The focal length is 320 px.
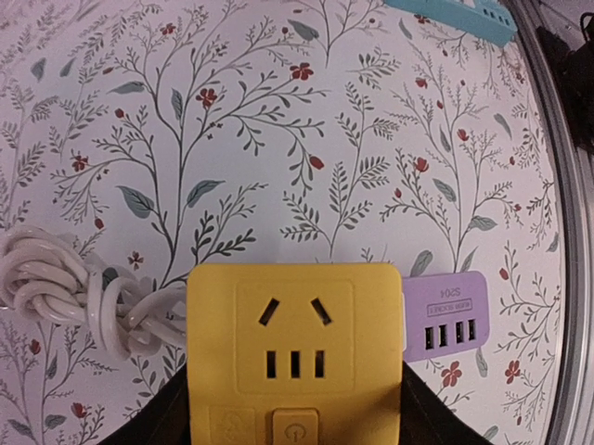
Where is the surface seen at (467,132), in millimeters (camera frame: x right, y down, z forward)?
(146, -72, 234)

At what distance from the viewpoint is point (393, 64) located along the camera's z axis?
243mm

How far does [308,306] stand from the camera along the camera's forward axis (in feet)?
0.26

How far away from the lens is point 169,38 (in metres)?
0.23

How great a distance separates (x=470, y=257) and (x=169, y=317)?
0.683 ft

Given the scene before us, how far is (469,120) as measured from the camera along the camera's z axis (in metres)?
0.24

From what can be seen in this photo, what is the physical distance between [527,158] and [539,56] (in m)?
0.20

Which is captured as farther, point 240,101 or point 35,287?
point 240,101

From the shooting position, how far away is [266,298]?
0.08 meters

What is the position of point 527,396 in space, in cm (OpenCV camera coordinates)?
(19.3, 14.8, 18.3)

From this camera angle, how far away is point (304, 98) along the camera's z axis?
222mm

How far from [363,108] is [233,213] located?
0.408 feet

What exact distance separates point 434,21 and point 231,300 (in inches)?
13.40

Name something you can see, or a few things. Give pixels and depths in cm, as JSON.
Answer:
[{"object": "cube", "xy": [294, 352], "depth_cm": 7.8}]

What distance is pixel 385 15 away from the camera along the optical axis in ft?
0.85

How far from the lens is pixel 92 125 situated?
0.20 m

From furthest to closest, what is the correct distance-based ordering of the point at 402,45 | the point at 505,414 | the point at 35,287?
the point at 402,45 → the point at 505,414 → the point at 35,287
